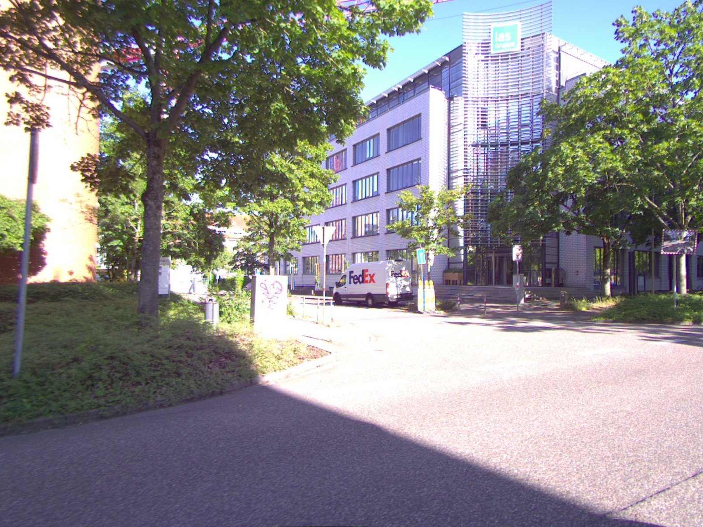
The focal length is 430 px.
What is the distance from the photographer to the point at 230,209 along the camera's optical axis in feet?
56.5

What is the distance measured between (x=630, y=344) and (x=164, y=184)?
11495 millimetres

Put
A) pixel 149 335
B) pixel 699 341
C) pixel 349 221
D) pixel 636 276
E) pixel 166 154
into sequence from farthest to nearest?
pixel 349 221, pixel 636 276, pixel 166 154, pixel 699 341, pixel 149 335

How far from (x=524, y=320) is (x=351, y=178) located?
101 feet

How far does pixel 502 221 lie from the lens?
22.7 metres

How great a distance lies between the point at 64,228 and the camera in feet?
62.9

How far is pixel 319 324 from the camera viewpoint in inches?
507

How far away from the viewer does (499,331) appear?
11.9 meters

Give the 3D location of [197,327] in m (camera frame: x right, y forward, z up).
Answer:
(-2.50, 6.89, -1.00)

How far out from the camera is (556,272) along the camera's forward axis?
108 ft

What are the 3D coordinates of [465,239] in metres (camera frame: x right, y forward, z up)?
(10.64, 41.13, 2.15)

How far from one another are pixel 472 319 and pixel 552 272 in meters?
20.3

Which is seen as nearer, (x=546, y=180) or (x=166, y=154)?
(x=166, y=154)

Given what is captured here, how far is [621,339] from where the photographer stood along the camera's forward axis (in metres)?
10.5

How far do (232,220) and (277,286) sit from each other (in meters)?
17.8

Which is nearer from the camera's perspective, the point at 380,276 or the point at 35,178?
the point at 35,178

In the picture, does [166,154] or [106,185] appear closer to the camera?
[106,185]

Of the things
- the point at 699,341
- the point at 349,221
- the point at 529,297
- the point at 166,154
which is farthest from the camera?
the point at 349,221

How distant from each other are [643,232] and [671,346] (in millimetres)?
25226

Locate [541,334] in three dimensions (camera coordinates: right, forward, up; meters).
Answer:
(4.78, 11.14, -1.73)

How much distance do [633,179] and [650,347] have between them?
9603 mm

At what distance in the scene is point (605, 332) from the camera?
467 inches

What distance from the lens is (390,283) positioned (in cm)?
2536
